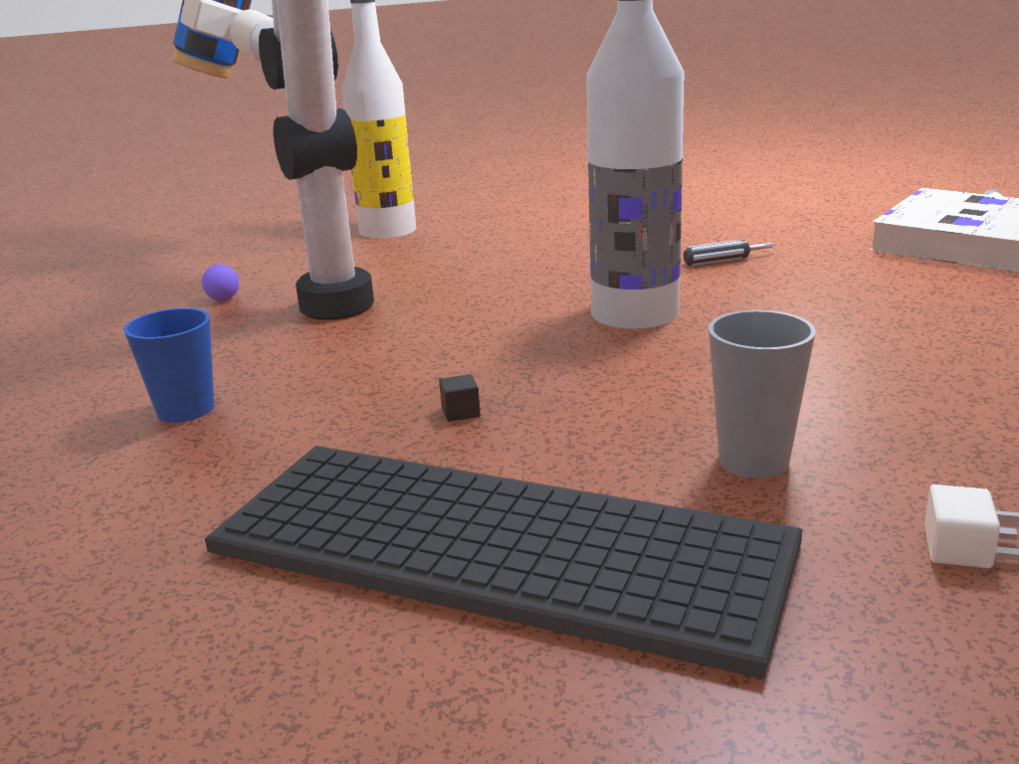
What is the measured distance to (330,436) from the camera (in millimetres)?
790

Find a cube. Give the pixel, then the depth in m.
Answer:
(460, 397), 0.794 m

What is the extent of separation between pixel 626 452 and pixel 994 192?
2.576 feet

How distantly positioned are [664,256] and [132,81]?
2428mm

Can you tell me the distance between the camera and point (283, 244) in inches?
50.58

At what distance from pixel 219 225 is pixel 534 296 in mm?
560

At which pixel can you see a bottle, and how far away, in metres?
[377,132], 1.228 metres

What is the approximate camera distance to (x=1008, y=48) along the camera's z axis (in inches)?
99.50

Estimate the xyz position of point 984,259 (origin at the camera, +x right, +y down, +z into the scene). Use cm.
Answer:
(50.9, -13.2, 106.1)

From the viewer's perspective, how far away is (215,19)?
1.10m

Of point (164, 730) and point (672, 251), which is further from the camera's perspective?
point (672, 251)

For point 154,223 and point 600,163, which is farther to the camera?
point 154,223

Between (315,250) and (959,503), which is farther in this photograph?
(315,250)

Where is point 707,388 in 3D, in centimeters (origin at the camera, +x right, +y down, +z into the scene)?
(16.6, 0.5, 83.1)

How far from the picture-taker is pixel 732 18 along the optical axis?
3575mm

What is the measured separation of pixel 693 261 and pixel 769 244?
98 millimetres

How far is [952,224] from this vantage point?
109.4 centimetres

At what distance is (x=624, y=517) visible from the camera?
629mm

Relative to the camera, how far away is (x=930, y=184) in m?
1.38
